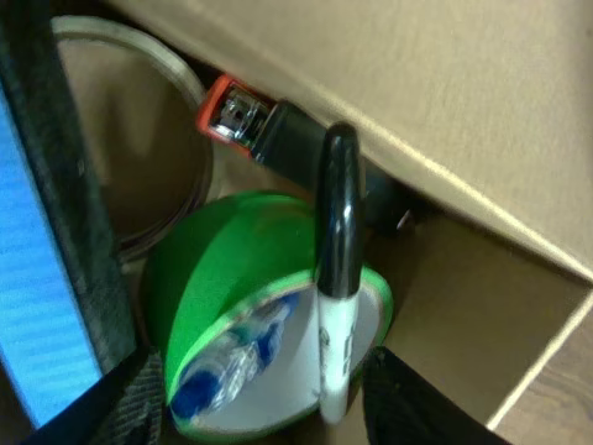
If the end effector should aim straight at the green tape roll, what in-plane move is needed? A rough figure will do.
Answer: Left 1 cm and up 1 cm.
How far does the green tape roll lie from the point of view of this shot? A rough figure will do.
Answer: 13 cm.
